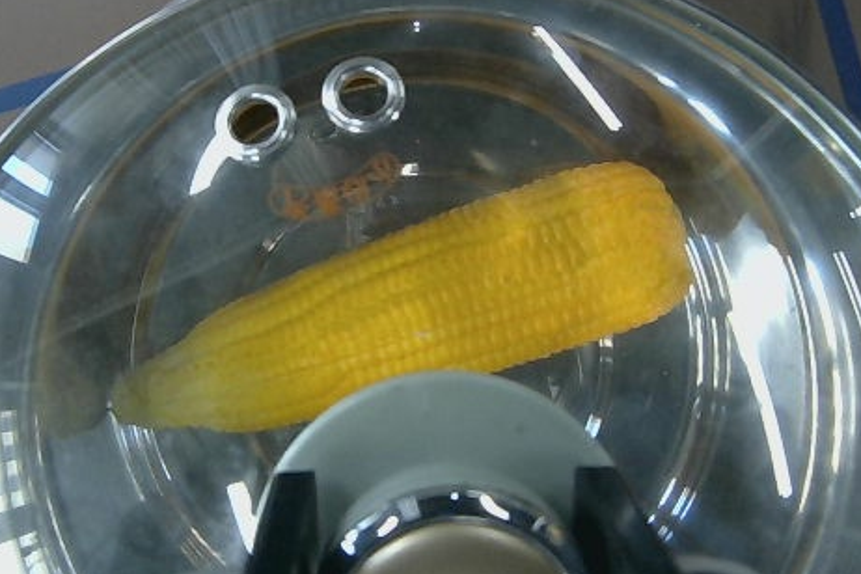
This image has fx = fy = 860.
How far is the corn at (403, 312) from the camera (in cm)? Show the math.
Real span ~ 17.2 cm
Edges: (115, 407), (680, 222)
Apparent span = sqrt((680 - 115)**2 + (407 - 222)**2) = 595 px
Distance = focal length * real span / apparent span = 860 * 17.2 / 595 = 24.9 cm
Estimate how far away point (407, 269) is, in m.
0.24
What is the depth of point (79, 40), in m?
0.34
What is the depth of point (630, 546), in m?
0.12
